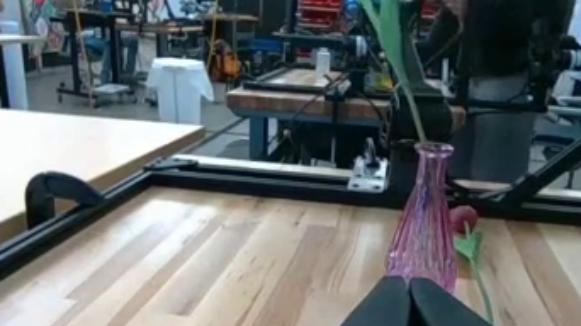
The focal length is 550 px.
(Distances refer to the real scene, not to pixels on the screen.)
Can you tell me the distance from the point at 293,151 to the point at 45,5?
417.9cm

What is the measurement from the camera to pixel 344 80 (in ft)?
6.778

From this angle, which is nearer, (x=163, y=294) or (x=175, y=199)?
(x=163, y=294)

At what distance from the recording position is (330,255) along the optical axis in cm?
61.0

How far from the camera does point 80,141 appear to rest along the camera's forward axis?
3.556 ft

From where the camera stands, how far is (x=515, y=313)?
19.36 inches

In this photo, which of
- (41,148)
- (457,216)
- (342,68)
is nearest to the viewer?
(457,216)

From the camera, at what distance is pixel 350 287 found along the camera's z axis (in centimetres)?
53.8

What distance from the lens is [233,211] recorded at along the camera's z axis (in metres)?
0.736

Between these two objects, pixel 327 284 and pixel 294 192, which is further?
pixel 294 192

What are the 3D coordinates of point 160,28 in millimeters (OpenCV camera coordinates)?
(-1193, -1255, 5478)

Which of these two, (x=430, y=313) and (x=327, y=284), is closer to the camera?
(x=430, y=313)

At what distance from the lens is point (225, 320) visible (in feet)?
1.561

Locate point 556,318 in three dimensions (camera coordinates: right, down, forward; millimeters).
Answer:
(250, 145, 480)

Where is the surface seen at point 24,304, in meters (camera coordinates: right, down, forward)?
(-0.228, 0.124, 0.498)

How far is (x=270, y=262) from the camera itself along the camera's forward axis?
59.2cm

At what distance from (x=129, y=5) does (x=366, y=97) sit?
4.165 metres

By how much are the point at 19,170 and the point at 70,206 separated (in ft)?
0.724

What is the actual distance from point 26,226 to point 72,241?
0.124m

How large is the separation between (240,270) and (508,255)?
0.312 metres

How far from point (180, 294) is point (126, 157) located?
51.6cm

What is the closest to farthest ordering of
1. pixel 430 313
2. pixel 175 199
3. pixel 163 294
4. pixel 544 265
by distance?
pixel 430 313 < pixel 163 294 < pixel 544 265 < pixel 175 199

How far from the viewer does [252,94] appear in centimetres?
186.9
